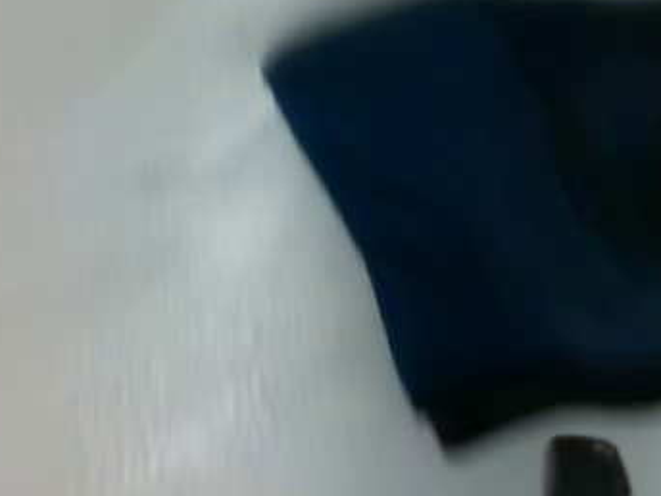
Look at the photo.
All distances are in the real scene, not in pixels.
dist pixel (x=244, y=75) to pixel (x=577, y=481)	0.180 meters
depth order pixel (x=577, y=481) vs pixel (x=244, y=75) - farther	Pixel (x=244, y=75)
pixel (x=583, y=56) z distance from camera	0.274 meters
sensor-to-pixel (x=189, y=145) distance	0.281 meters
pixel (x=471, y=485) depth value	0.323 meters
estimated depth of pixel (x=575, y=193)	0.282 meters
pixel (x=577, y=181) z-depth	0.281 meters
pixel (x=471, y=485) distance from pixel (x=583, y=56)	0.123 meters
